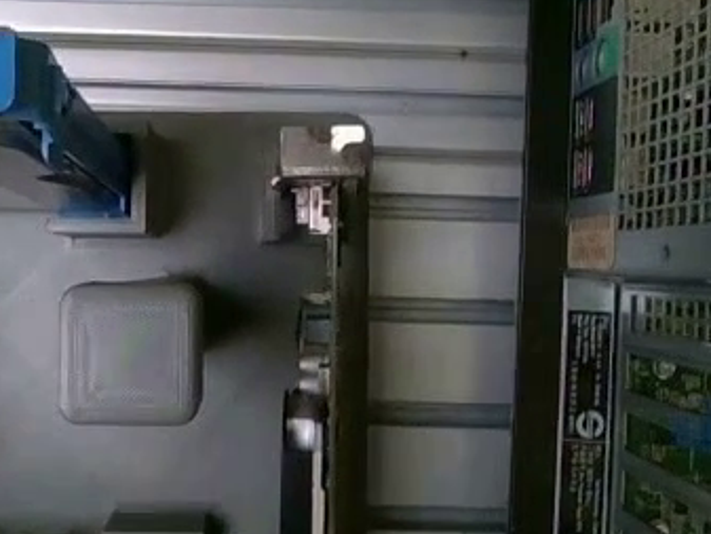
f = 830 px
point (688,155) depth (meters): 0.227
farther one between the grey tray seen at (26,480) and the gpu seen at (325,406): grey tray
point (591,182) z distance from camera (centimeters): 29.1
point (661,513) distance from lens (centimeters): 27.9
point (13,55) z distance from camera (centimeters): 14.4
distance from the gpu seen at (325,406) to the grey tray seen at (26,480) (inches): 5.2
